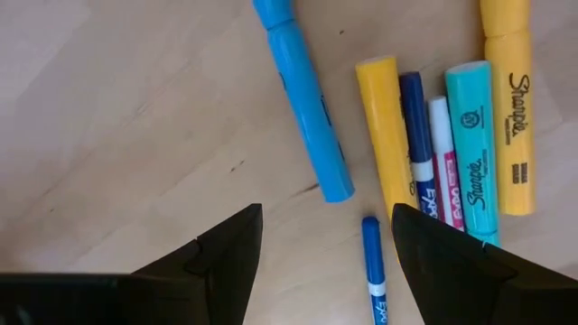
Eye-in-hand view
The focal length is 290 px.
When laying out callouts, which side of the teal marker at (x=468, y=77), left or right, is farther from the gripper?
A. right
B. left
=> A
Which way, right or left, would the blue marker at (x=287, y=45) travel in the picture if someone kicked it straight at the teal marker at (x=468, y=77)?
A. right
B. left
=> A
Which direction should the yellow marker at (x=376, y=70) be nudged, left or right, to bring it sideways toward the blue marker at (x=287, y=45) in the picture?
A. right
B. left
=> B
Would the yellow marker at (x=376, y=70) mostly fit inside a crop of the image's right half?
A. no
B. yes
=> B
